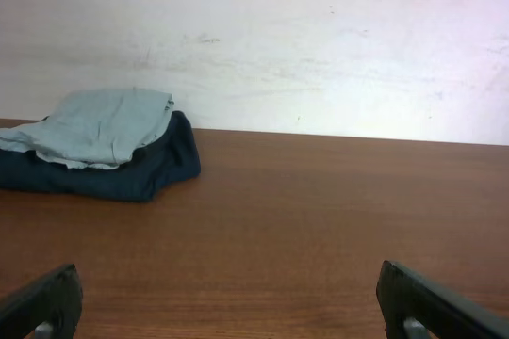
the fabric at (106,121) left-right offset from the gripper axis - 0.178 meters to the left
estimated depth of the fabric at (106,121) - 0.430 meters
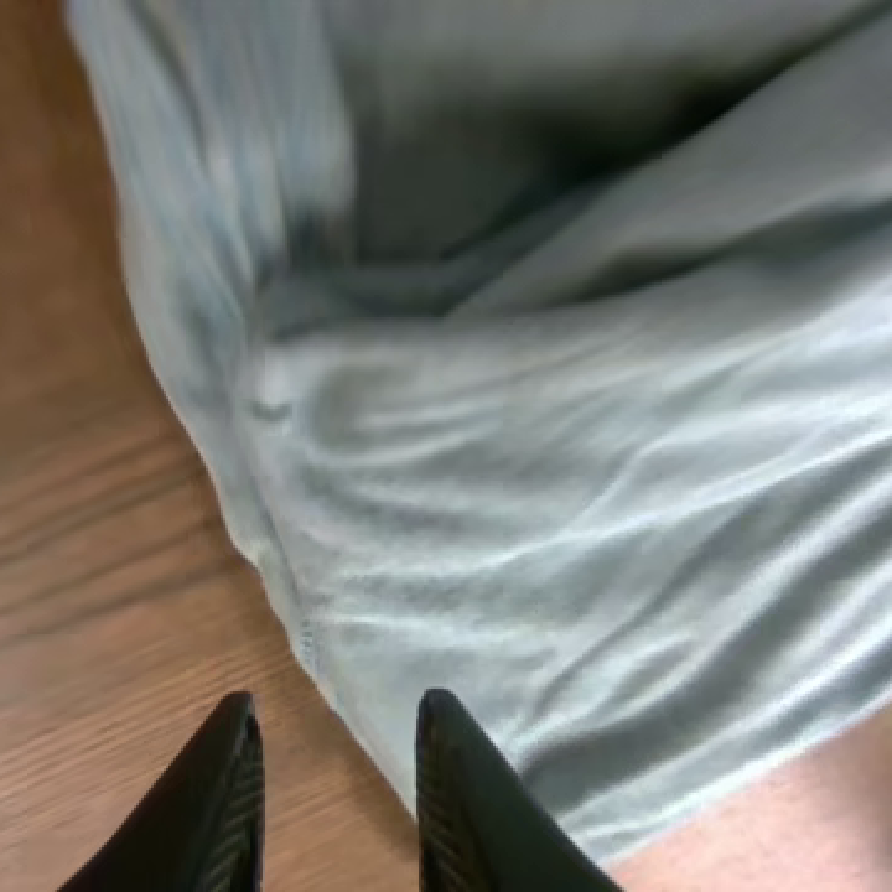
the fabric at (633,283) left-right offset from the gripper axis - 0.042 meters to the right
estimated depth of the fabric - 0.115 meters
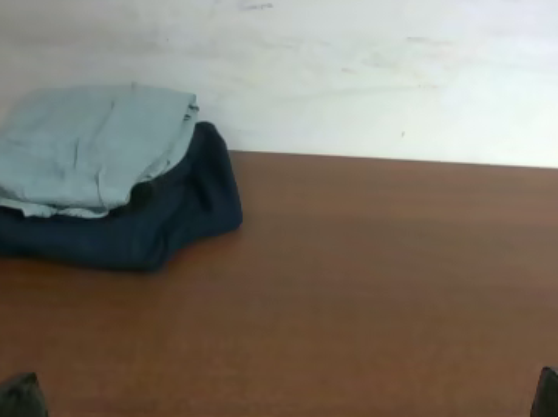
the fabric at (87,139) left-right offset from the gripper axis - 0.178 meters to the left
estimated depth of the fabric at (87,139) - 0.430 meters
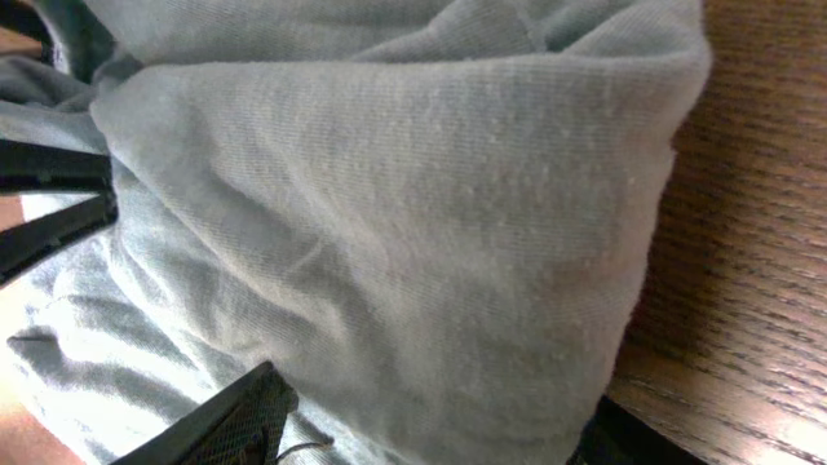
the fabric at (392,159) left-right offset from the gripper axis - 0.003 meters to the left
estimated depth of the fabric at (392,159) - 0.075 meters
